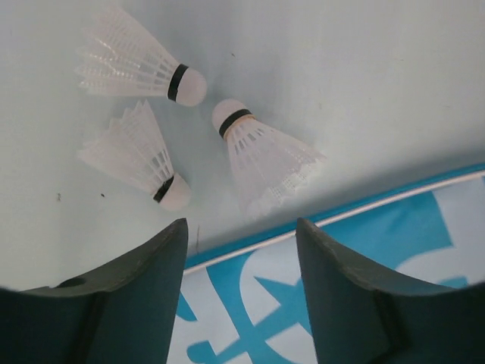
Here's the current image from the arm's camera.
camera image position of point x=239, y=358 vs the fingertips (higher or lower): Lower.
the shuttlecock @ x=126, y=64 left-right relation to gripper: Left.
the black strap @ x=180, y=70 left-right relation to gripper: Left.
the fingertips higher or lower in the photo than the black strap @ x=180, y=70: Lower.
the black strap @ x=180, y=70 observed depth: 20.6 centimeters.
